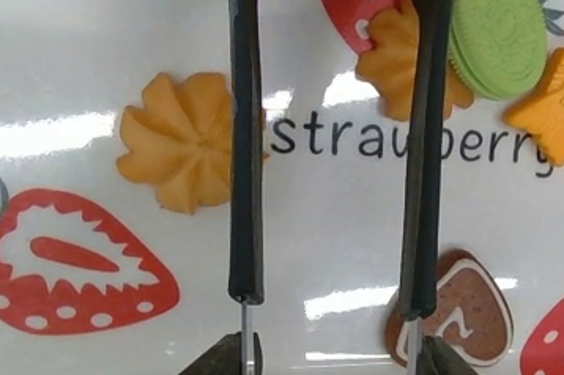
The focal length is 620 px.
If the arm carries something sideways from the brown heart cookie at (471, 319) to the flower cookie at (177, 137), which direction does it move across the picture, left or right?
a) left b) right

a

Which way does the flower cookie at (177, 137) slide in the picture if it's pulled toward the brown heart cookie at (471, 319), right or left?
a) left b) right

b

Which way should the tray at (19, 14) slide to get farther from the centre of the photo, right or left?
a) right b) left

b

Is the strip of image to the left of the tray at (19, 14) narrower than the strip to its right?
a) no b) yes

b

